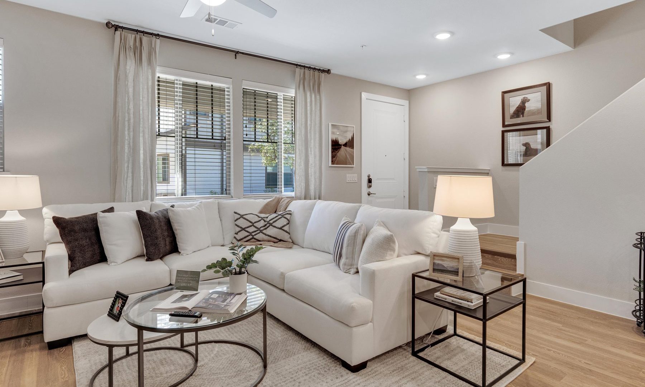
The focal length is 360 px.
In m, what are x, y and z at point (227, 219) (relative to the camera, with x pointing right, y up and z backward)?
(-1.01, -0.27, -3.76)

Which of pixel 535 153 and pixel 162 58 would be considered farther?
pixel 535 153

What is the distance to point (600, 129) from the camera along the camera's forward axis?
3088mm

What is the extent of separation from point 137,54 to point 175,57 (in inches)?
16.8

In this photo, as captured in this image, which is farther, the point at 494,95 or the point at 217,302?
the point at 494,95

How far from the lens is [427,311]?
254 cm

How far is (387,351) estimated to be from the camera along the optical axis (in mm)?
2396

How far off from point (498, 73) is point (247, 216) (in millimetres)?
4134

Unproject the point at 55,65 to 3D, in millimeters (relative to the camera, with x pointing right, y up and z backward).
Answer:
(-2499, 1203, -3332)

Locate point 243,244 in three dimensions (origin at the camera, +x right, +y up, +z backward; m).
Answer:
(-0.80, -0.52, -3.61)

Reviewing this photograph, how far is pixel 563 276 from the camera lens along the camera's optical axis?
330cm

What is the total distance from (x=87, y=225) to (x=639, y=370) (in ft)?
13.0

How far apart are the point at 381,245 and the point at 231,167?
2584 millimetres

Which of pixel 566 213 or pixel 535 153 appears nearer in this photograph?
pixel 566 213

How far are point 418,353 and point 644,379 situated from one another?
126 centimetres

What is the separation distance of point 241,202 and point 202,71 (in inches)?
64.0

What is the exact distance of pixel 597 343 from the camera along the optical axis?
2.49 m

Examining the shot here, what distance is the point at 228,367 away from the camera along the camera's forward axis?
222 cm

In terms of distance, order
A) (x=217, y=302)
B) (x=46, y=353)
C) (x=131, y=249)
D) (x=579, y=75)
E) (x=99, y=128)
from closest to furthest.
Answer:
(x=217, y=302) < (x=46, y=353) < (x=131, y=249) < (x=99, y=128) < (x=579, y=75)

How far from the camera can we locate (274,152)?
480 centimetres

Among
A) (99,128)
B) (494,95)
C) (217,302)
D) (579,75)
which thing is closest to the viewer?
(217,302)

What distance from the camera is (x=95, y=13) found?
3.34m

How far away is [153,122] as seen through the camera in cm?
380
